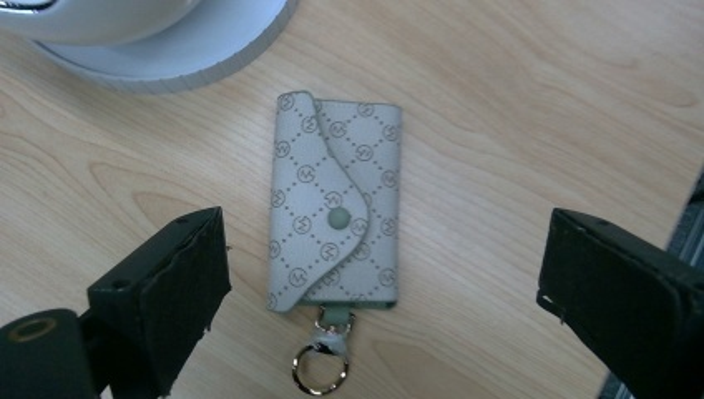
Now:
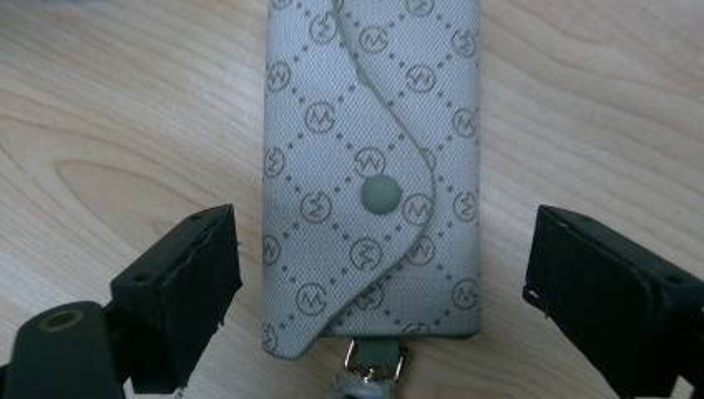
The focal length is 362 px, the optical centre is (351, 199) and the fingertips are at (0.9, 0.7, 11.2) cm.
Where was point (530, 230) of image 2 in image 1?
[434, 243]
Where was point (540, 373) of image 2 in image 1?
[439, 334]
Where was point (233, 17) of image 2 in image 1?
[253, 107]
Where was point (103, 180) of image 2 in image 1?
[164, 205]
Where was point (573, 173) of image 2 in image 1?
[459, 210]
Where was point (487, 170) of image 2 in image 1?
[405, 205]
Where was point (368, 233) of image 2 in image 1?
[331, 240]
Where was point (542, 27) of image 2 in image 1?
[441, 121]
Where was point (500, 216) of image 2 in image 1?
[414, 234]
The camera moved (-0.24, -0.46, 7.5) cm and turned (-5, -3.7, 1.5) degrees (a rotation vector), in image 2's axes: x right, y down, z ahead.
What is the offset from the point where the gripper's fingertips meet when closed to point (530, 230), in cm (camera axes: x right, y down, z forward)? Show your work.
In image 1: (434, 243)
Lens distortion: small
Without the rotation = (434, 243) rotated by (5, 3.7, -1.5) degrees = (459, 209)
Parallax in x = 459 − 530 = -71 px
Pixels from centre = 459 − 351 = 108 px
Depth = (focal length × move right − pixels from centre × move ahead) ÷ parallax = (362 × (-0.24) − 108 × 7.5) ÷ (-71) = (-86.88 − 810) ÷ (-71) = -896.88 ÷ (-71) = 12.6 cm
Right of the camera = (x − centre x) × depth ÷ focal length = (530 − 351) × 12.6 ÷ 362 = 6.2 cm
Down from the camera = (y − centre y) × depth ÷ focal length = (230 − 199) × 12.6 ÷ 362 = 1.1 cm
From the fingertips = (right, down, depth) − fingertips = (6.2, 1.1, 12.6) − (0.9, 0.7, 11.2) = (5.3, 0.4, 1.4) cm
Between the fingers? no
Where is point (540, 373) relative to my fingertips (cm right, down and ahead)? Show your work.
In image 1: (439, 334)
Lens distortion: small
Without the rotation = (439, 334) rotated by (5, 3.7, -1.5) degrees = (464, 299)
Parallax in x = 464 − 540 = -76 px
Pixels from centre = 464 − 351 = 113 px
Depth = (focal length × move right − pixels from centre × move ahead) ÷ parallax = (362 × (-0.24) − 113 × 7.5) ÷ (-76) = (-86.88 − 847.5) ÷ (-76) = -934.38 ÷ (-76) = 12.3 cm
Right of the camera = (x − centre x) × depth ÷ focal length = (540 − 351) × 12.3 ÷ 362 = 6.4 cm
Down from the camera = (y − centre y) × depth ÷ focal length = (373 − 199) × 12.3 ÷ 362 = 5.9 cm
From the fingertips = (right, down, depth) − fingertips = (6.4, 5.9, 12.3) − (0.9, 0.7, 11.2) = (5.5, 5.2, 1.1) cm
Between the fingers? no
